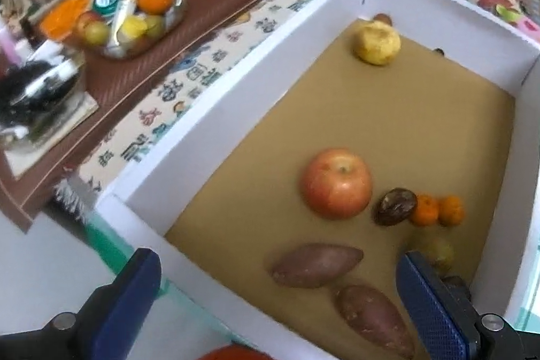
Width-wise, the red apple located at 334,182 comes in at 6.7 cm.
The red apple located at 334,182 lies at a distance from the yellowish fruit located at 376,44 of about 22.1 cm.
In camera coordinates, the red apple located at 334,182 has a depth of 28.8 cm.
